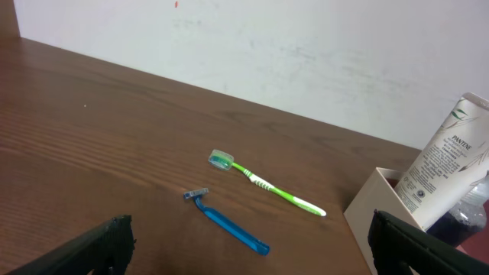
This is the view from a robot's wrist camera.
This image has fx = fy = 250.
In a 1x2 grid whose cells are indexed by decreasing x, which cell contains the white tube, column 1 or column 0? Return JSON.
=> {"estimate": "column 0"}
In the picture, is moving to the white tube from the centre a move away from or towards the left edge? Return JSON.
=> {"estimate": "away from"}
